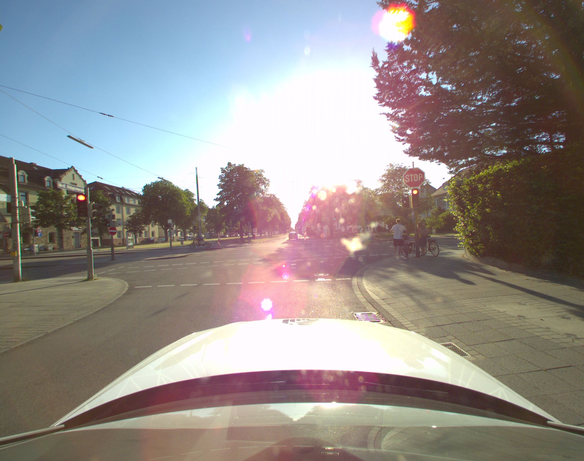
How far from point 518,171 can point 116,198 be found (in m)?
77.6

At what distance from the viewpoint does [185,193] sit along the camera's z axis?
205 feet

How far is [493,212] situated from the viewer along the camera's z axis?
630cm

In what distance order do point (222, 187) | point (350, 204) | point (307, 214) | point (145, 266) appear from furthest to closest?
point (307, 214) → point (222, 187) → point (350, 204) → point (145, 266)

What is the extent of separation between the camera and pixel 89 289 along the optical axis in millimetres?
6755

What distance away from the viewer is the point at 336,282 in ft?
21.9

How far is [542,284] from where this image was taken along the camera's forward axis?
4.63 metres

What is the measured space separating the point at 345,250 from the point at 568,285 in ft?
36.6

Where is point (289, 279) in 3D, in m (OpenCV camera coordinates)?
(-0.08, 1.60, 7.49)

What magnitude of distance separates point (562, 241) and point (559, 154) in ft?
6.10

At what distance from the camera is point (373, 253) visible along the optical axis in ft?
42.5

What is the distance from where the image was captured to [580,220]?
4384 mm

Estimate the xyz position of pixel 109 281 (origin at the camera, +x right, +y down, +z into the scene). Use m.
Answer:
(-6.40, 1.77, 8.13)

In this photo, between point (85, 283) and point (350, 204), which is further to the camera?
point (350, 204)

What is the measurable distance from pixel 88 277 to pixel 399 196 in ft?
116

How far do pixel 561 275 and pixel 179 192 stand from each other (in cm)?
6569

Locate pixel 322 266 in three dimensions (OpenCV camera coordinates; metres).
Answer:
(1.31, 1.52, 9.67)

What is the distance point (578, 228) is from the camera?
4.53 meters

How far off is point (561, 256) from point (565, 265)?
21cm

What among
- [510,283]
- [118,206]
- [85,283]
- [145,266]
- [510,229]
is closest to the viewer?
[510,283]

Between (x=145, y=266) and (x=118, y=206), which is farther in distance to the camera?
(x=118, y=206)

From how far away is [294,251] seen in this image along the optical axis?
1627 centimetres
